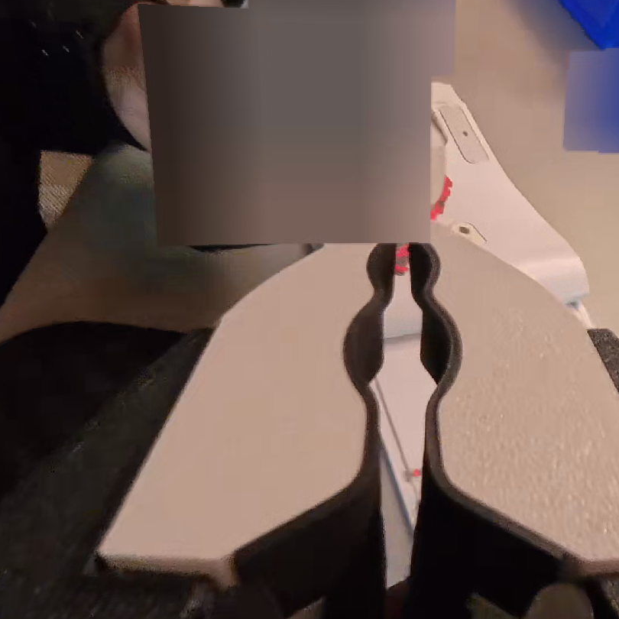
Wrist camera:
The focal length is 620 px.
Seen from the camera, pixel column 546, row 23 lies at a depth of 18.6 in.
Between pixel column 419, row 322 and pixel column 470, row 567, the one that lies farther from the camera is pixel column 419, row 322.
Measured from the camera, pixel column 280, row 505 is 2.8 in away.
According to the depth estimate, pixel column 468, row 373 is 3.4 in from the camera.
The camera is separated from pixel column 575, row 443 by 2.9 in.
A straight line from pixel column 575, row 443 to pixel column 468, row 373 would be 0.7 in long.
